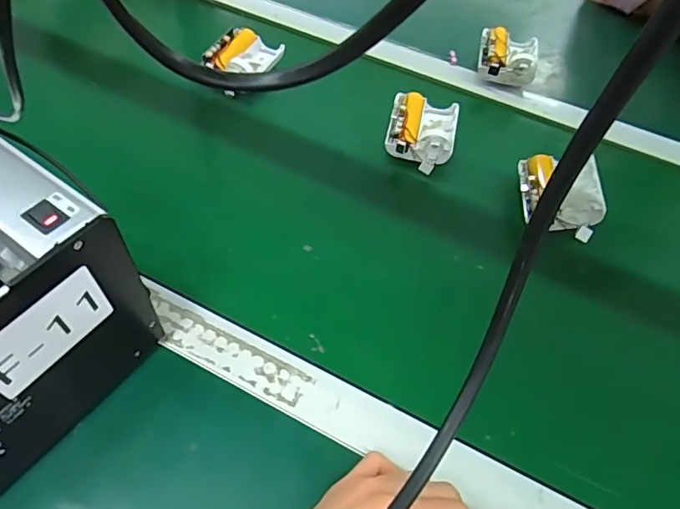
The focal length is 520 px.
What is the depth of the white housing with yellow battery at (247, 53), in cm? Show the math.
Opposite edges: (212, 44), (280, 59)
Physical span ≈ 8.1 cm
Apparent span = sqrt((280 - 212)^2 + (59 - 44)^2) = 70 px
Depth = focal length * physical span / apparent span = 520 * 8.1 / 70 = 60.2 cm
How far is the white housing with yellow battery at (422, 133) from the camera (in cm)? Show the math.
Opposite edges: (421, 93), (405, 160)
Physical span ≈ 7.3 cm
Apparent span = sqrt((421 - 405)^2 + (160 - 93)^2) = 69 px
Depth = focal length * physical span / apparent span = 520 * 7.3 / 69 = 55.0 cm
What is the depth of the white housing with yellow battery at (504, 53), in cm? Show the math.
Opposite edges: (502, 26), (502, 85)
Physical span ≈ 7.3 cm
Apparent span = 85 - 26 = 59 px
Depth = focal length * physical span / apparent span = 520 * 7.3 / 59 = 64.3 cm
